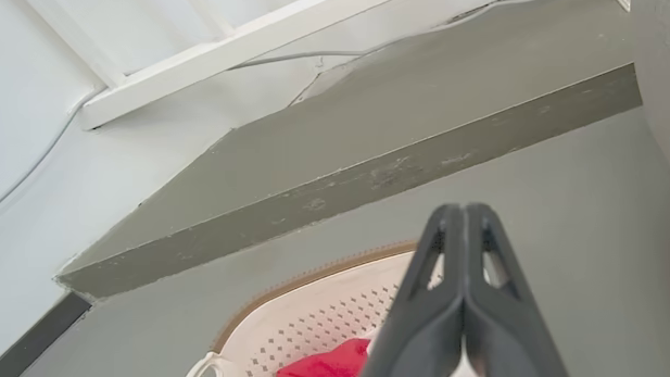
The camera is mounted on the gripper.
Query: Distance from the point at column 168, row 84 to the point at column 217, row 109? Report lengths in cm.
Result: 17.8 centimeters
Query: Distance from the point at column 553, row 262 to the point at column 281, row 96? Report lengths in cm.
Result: 68.7 centimeters
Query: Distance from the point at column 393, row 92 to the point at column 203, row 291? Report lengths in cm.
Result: 43.1 centimeters
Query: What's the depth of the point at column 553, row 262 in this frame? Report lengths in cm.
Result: 57.2 centimeters
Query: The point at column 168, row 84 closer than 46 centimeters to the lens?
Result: No
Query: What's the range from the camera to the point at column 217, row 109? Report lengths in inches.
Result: 40.8 inches
